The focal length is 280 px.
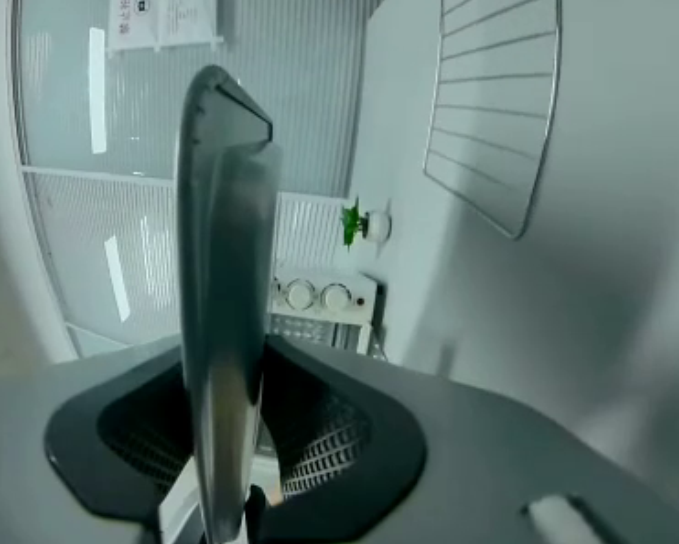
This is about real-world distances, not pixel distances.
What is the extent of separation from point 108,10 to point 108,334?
1.756 meters

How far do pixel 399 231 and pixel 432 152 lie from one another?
6.03 inches

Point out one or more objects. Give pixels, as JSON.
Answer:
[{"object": "tray", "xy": [220, 275]}]

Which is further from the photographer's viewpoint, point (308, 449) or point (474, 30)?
point (474, 30)

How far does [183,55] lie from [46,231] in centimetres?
125.2

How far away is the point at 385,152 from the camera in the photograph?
0.571m

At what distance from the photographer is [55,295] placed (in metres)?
1.157

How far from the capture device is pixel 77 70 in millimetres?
559

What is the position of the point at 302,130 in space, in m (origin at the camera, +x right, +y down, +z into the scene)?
(-0.102, -0.465, 0.844)

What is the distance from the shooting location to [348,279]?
19.85 inches

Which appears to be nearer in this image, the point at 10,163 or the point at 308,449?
the point at 308,449

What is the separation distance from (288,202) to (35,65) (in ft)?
4.368

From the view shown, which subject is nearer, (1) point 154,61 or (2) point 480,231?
(2) point 480,231

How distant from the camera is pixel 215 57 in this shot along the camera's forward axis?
0.665 metres

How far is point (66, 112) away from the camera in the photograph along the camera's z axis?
641 millimetres

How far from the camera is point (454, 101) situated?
296mm

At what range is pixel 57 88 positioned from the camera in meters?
0.573

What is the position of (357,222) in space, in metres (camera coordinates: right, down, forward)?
(0.036, -0.090, 0.526)
